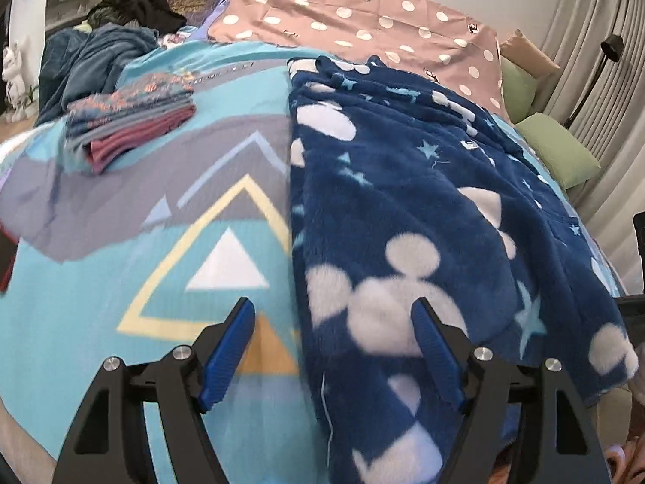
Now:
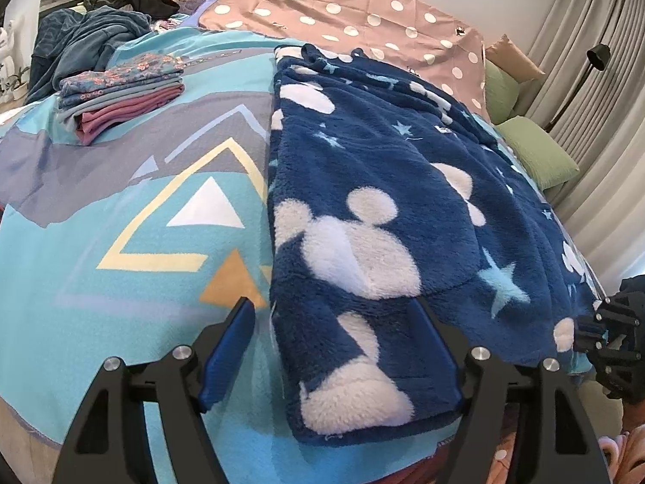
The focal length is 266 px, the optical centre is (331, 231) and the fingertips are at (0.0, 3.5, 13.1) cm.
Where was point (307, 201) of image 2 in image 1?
[342, 257]
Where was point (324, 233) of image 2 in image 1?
[365, 294]
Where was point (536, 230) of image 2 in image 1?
[565, 251]
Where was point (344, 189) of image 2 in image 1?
[381, 238]
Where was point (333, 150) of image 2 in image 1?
[362, 190]
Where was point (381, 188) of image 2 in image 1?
[419, 232]
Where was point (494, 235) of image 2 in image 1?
[526, 265]
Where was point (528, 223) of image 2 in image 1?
[558, 245]
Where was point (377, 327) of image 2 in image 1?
[421, 386]
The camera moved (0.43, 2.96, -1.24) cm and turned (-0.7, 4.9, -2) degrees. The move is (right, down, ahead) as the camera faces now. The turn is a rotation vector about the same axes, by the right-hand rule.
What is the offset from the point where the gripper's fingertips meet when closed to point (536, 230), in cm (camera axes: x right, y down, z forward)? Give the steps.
Same point in image 1: (565, 251)
Lens distortion: too large to triangulate
Estimated depth ≈ 19.7 cm
Right of the camera ≈ 19.5 cm
Down from the camera ≈ -0.1 cm
Offset = (right, down, depth) − fingertips = (19.5, -0.1, 19.7) − (0.0, 3.5, 13.1) = (19.5, -3.6, 6.6) cm
If I closed now, would that point be between the fingertips? no
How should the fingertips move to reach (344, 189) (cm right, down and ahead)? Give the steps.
Same point in image 1: (381, 238)
Lens distortion: small
Without the rotation = (381, 238) rotated by (0.7, -4.9, 2) degrees = (358, 236)
Parallax in y = 236 − 189 = 47 px
Pixels from centre = 236 − 231 = 5 px
Depth = (focal length × move down − pixels from centre × move ahead) / parallax = (266 × 2.96 − 5 × (-1.24)) / 47 = (787.36 − (-6.2)) / 47 = 793.56 / 47 = 16.9 cm
Right of the camera = (x − centre x) × depth / focal length = (344 − 331) × 16.9 / 266 = 0.8 cm
Down from the camera = (y − centre y) × depth / focal length = (189 − 231) × 16.9 / 266 = -2.7 cm
Offset = (right, down, depth) − fingertips = (0.8, -2.7, 16.9) − (0.0, 3.5, 13.1) = (0.8, -6.2, 3.8) cm
If I closed now, would that point be between the fingertips? no
